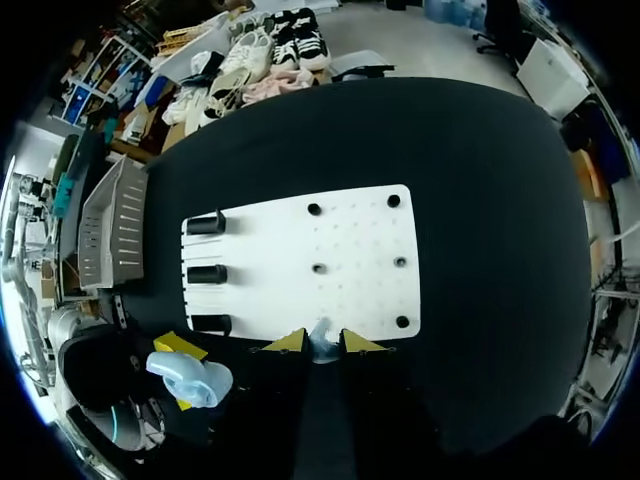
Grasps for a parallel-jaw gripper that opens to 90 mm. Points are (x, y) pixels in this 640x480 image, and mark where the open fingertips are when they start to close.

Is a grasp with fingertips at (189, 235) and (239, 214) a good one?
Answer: Yes

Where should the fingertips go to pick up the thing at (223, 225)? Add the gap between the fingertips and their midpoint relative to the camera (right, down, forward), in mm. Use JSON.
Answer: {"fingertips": [[212, 210], [212, 243]], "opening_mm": 42, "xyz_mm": [-140, -30, 235]}

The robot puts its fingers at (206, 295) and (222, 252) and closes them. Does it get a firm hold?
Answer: Yes

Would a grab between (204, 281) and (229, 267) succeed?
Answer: No

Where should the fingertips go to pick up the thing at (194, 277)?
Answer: [[210, 257], [213, 292]]

